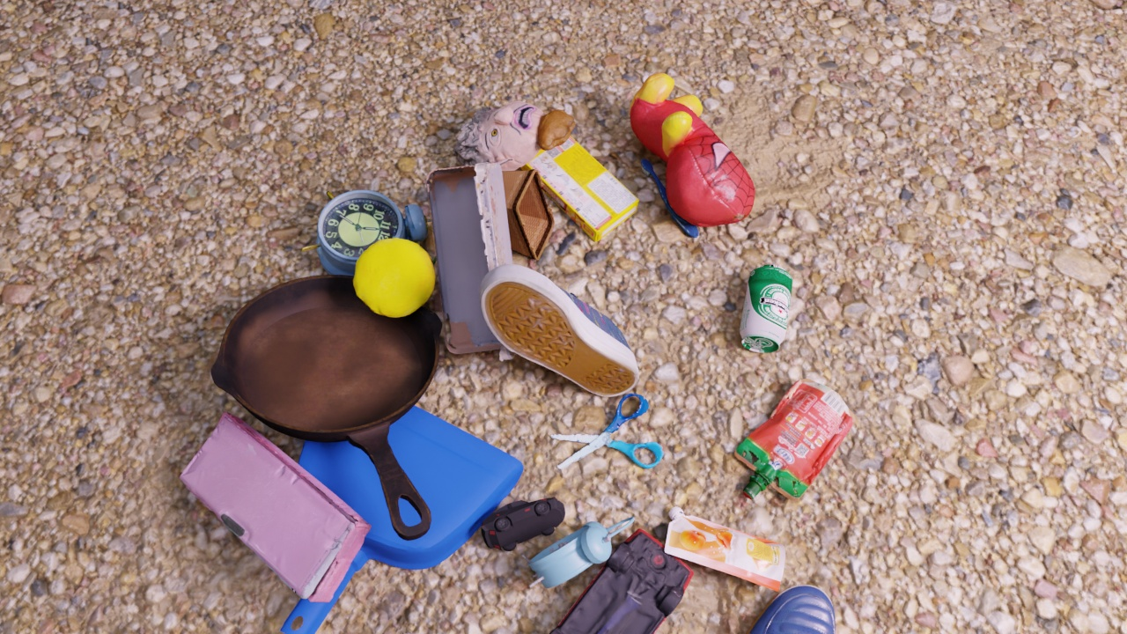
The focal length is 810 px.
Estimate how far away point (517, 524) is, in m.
0.844
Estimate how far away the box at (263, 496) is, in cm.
81.8
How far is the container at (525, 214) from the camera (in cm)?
98.6
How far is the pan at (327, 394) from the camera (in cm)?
85.3
